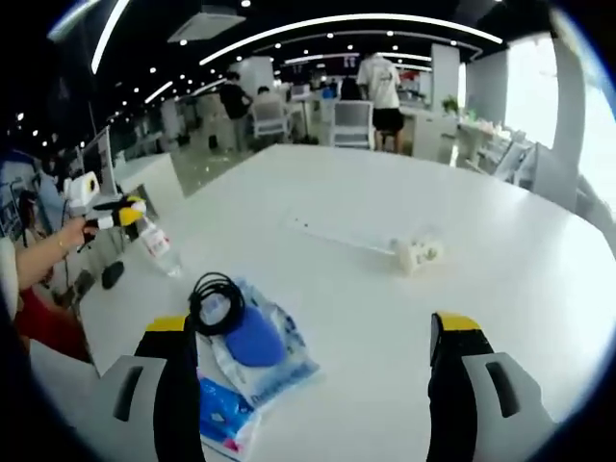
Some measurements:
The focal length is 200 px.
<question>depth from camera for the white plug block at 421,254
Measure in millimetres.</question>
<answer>313 mm</answer>
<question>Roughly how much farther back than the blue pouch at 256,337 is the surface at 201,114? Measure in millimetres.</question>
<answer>3586 mm</answer>
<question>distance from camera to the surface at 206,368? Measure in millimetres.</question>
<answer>219 mm</answer>
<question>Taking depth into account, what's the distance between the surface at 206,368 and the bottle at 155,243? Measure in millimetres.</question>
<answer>251 mm</answer>
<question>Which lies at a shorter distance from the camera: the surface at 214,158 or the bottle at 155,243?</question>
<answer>the bottle at 155,243</answer>
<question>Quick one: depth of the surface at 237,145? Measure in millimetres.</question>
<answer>3318 mm</answer>
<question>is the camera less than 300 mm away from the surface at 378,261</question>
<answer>no</answer>
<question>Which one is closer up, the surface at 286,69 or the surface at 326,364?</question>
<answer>the surface at 326,364</answer>
